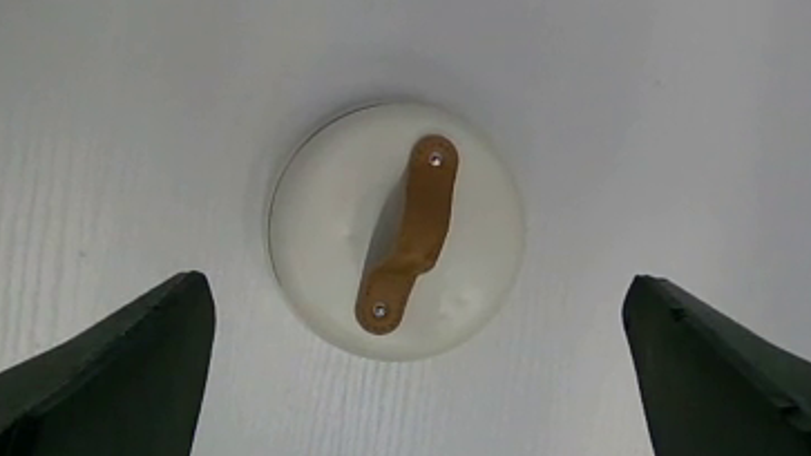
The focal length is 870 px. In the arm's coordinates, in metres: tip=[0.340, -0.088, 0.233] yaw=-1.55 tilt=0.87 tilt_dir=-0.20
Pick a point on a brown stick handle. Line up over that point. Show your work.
Brown stick handle: pixel (385, 289)
Spot straight below the gripper: (305, 221)
Gap right in the picture: about 0.030 m
Gap up in the picture: about -0.027 m
Picture right, in the arm's axes = (cos(yaw), sin(yaw)) = (cos(-1.55), sin(-1.55)) = (0.021, -1.000)
Picture up, in the arm's axes = (-sin(yaw), cos(yaw)) = (1.000, 0.021)
Move = gap right * picture right + gap up * picture up = 0.030 * (0.021, -1.000) + (-0.027) * (1.000, 0.021) = (-0.026, -0.031) m
New position = tip + move = (0.340, -0.088) + (-0.026, -0.031) = (0.314, -0.119) m
Length of the move = sqrt((-0.026)^2 + (-0.031)^2) = 0.040 m
Lined up before moving (within 0.02 m)? 0.040 >= 0.02, so no
